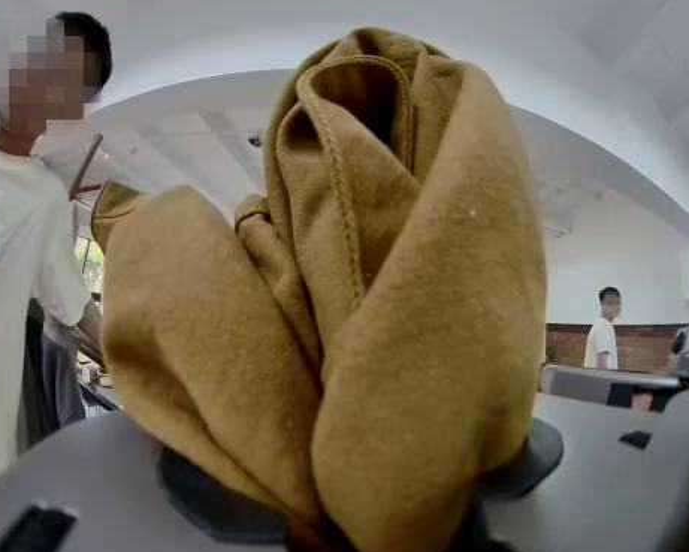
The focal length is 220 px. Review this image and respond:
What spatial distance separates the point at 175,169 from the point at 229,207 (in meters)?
1.78

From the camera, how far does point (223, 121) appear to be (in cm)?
263.9

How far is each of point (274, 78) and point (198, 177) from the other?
185.54 inches

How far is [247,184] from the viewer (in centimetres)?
449.9

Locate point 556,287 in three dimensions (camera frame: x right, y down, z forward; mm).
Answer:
(3263, 207, 2625)

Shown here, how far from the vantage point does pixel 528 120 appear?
606 mm

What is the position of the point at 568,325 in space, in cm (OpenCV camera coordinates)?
(318.9, 74.1, 230.8)

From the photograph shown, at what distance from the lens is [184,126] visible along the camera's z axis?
8.841ft

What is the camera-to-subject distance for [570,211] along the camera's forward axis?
2430 mm

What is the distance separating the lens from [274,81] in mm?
698

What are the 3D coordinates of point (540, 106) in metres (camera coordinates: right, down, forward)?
(0.754, -0.669, 0.559)

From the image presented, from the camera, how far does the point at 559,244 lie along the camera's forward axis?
2654 millimetres

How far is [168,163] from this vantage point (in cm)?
349.7

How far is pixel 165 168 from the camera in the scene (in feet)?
11.78
